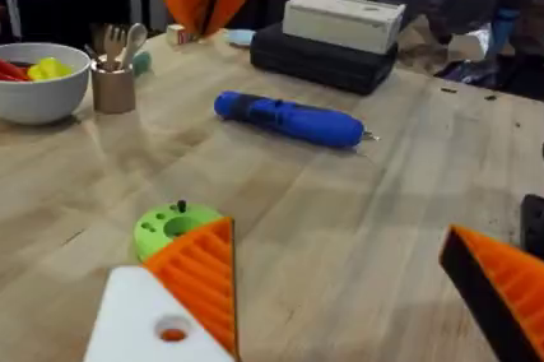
(1) How broad is the blue screwdriver in cm? Answer in JSON.
Solution: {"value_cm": 4.7}
(2) Identify the one closer to the camera: the white bowl or the small cup. Answer in JSON.
Solution: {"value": "white bowl"}
(3) Estimate the physical length of the blue screwdriver from the picture. Give it in cm. Answer in JSON.
Solution: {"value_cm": 20.5}
(4) camera to the blue screwdriver distance pls
Give it in cm. Answer in JSON.
Solution: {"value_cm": 61.0}
